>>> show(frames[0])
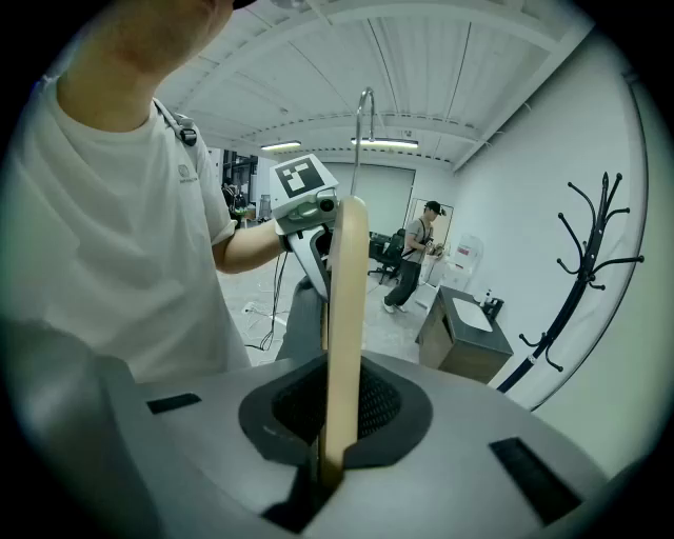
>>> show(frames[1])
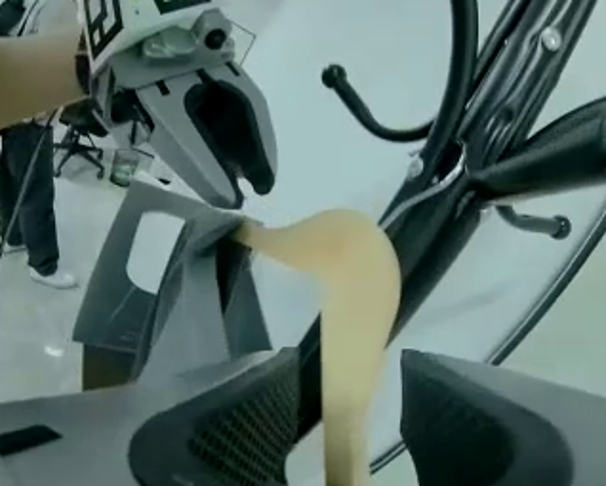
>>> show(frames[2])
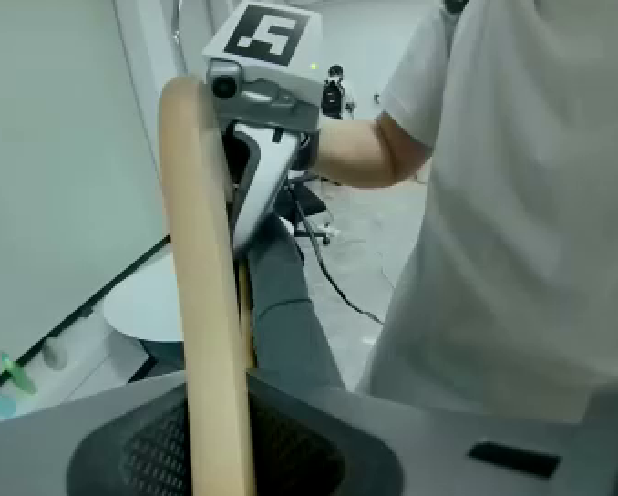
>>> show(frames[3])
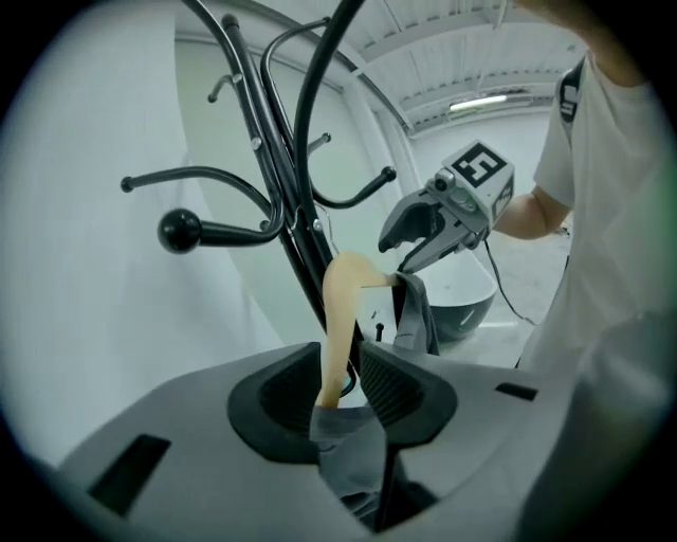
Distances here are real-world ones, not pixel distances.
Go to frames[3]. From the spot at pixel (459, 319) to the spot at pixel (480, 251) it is 7.0 feet.
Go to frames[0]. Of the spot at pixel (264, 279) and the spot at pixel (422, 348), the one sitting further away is the spot at pixel (264, 279).
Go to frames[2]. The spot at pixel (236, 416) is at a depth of 0.2 feet.
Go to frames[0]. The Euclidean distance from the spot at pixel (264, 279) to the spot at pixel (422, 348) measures 7.8 feet.
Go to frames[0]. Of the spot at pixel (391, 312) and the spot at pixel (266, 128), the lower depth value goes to the spot at pixel (391, 312).
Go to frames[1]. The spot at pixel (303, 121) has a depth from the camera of 3.4 feet.
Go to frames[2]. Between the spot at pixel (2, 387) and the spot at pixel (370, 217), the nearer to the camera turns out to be the spot at pixel (2, 387).
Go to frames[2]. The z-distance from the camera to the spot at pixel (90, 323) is 3.6 feet.
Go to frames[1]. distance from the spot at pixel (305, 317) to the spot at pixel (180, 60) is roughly 2.2 feet
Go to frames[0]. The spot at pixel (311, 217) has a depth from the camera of 0.7 feet.
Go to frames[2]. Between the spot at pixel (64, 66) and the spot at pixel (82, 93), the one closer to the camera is the spot at pixel (64, 66).
